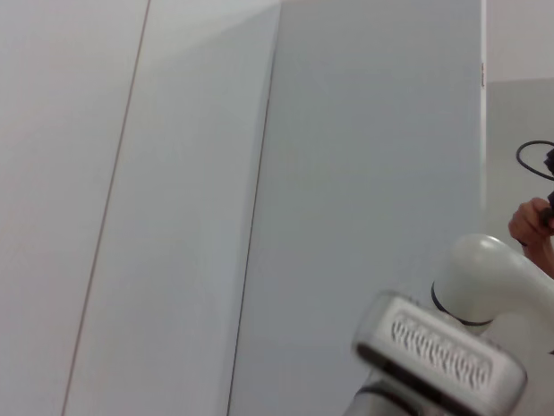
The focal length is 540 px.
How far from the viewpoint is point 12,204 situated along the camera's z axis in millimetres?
492

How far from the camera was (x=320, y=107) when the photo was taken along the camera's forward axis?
1014 millimetres

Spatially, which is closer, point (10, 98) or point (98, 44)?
point (10, 98)

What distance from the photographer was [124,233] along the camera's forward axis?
0.646 metres

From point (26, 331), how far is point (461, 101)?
0.737 metres

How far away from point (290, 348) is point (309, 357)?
0.115 ft

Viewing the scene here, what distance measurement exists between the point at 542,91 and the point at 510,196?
1.313ft

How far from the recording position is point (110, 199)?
0.620 m

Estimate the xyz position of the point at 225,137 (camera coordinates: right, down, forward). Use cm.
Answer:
(-8.5, -11.7, 89.6)

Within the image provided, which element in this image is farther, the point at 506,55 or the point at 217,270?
the point at 506,55

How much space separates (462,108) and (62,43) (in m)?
0.637

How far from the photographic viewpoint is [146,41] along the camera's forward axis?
680 mm

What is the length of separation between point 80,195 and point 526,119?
1.763 metres

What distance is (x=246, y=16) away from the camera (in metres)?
0.960

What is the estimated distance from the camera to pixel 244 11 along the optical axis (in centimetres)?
95.2

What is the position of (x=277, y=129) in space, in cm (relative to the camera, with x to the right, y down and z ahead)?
(0.2, -15.0, 103.5)

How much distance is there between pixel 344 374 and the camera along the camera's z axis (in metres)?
0.856

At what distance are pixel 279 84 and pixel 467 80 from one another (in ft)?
1.130

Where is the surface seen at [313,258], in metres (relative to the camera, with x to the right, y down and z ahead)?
(0.063, 0.087, 0.932)

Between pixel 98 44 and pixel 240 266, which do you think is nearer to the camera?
pixel 98 44

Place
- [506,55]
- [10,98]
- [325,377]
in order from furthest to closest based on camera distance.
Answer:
[506,55] > [325,377] > [10,98]

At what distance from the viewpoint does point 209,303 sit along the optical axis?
0.850m

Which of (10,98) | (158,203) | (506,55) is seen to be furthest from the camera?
(506,55)
